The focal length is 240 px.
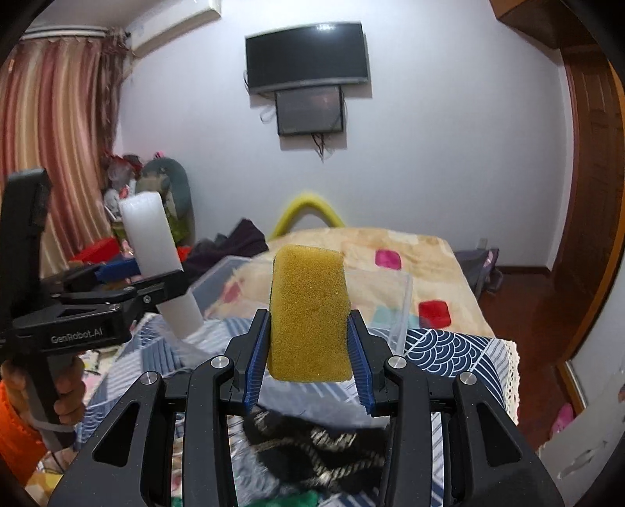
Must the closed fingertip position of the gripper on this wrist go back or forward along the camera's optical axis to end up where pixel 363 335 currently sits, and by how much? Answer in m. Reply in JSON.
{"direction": "back", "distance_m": 0.035}

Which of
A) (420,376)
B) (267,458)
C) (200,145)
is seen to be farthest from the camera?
(200,145)

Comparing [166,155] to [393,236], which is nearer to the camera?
[393,236]

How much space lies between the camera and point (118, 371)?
251 millimetres

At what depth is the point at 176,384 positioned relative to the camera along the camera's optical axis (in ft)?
0.22

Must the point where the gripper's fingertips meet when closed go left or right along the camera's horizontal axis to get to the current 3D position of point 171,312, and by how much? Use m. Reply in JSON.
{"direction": "left", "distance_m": 0.102}

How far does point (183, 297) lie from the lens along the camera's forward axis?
0.528 feet

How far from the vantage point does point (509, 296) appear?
126.2 cm

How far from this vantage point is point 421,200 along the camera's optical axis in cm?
138.3

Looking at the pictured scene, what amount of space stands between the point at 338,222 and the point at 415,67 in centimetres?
115.5

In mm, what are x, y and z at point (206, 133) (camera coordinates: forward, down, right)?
(1421, -878, -696)

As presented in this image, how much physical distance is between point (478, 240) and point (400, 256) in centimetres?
116.3

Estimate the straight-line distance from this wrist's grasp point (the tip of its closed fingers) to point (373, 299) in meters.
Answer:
0.16

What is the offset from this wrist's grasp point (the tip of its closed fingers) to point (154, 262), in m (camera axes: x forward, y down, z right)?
(0.023, -0.034, -0.112)

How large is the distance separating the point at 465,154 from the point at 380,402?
5.374 ft

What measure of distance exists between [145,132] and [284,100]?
123.0cm

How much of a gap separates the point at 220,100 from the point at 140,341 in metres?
1.59

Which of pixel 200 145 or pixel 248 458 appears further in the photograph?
pixel 200 145

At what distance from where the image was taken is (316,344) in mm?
103

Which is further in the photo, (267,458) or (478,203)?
(478,203)

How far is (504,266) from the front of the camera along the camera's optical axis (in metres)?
1.44

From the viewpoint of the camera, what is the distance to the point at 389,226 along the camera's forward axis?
151.6cm

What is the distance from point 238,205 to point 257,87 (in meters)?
0.83

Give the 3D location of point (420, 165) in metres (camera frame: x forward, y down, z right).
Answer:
(1.281, -0.578, 0.701)

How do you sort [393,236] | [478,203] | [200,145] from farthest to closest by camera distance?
1. [200,145]
2. [478,203]
3. [393,236]

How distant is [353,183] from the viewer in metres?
1.43

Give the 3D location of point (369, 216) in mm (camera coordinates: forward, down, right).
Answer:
(1510, -280, 410)
